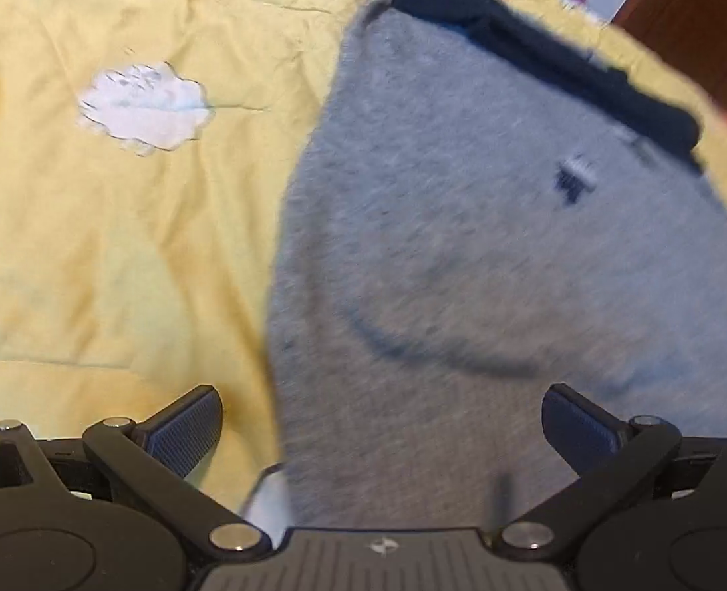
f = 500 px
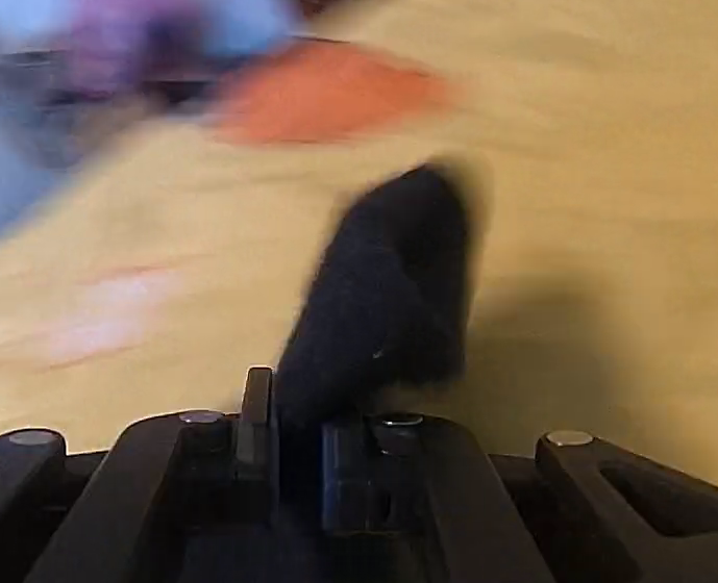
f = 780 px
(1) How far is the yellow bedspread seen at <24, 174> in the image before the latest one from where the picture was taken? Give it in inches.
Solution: 6.3 inches
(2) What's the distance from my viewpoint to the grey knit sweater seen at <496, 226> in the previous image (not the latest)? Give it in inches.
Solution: 9.8 inches
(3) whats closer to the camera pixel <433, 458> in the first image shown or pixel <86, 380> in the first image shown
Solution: pixel <86, 380> in the first image shown
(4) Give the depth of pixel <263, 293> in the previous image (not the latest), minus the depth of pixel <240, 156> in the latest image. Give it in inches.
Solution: -7.7 inches
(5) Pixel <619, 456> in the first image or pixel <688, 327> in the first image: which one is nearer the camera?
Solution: pixel <619, 456> in the first image
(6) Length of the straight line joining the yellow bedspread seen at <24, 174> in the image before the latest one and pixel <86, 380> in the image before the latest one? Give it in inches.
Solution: 3.6 inches
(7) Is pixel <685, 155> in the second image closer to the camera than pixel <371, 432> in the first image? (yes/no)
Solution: no
